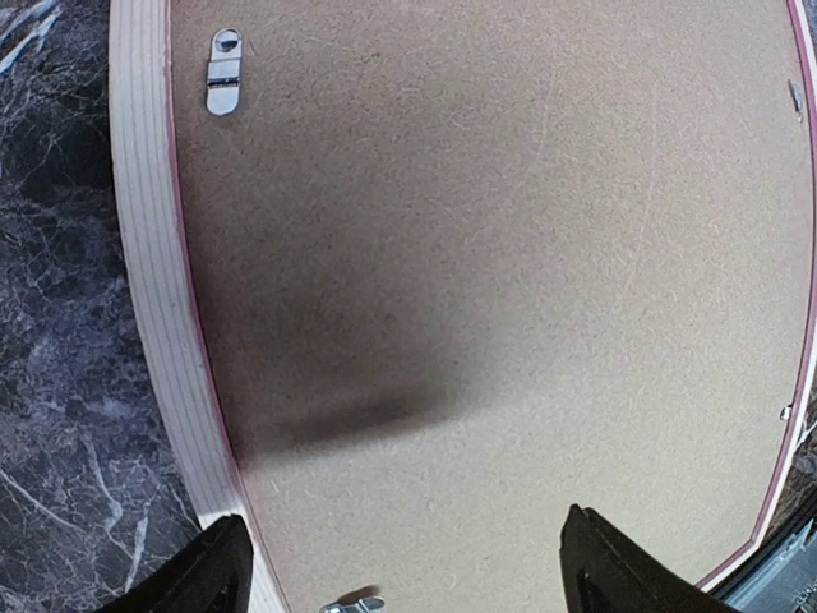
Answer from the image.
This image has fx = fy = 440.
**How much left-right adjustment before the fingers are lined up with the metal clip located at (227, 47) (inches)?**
1.7 in left

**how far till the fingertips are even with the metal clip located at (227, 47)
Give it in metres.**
about 0.042 m

